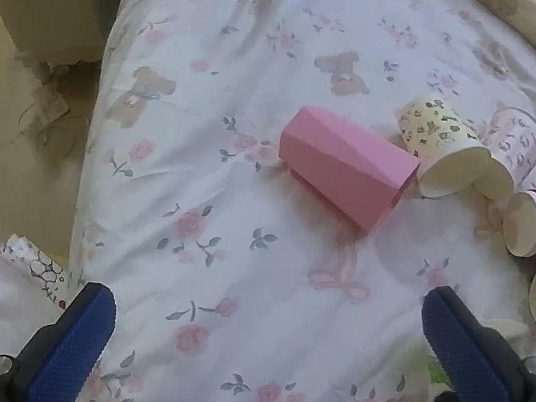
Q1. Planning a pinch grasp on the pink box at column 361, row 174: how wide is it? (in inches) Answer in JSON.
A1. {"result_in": 2.2}

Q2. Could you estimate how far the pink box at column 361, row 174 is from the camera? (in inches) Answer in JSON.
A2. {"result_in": 9.2}

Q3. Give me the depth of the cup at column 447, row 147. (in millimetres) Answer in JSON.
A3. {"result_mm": 251}

